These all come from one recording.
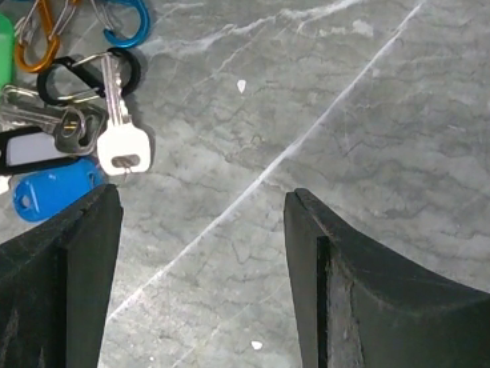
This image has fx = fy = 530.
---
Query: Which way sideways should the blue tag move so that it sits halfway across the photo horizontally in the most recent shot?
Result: right
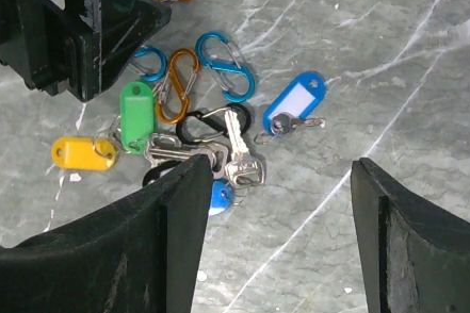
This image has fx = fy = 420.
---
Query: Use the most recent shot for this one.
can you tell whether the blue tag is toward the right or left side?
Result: right
